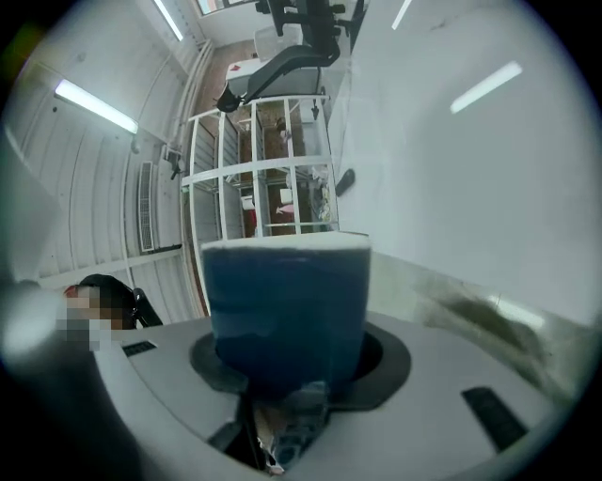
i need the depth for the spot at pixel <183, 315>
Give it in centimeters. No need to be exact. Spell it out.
two hundred six centimetres

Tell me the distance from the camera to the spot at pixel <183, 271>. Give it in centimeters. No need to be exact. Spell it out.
two hundred forty centimetres

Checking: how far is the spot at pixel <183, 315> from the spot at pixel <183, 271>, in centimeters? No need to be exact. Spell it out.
eighty-seven centimetres

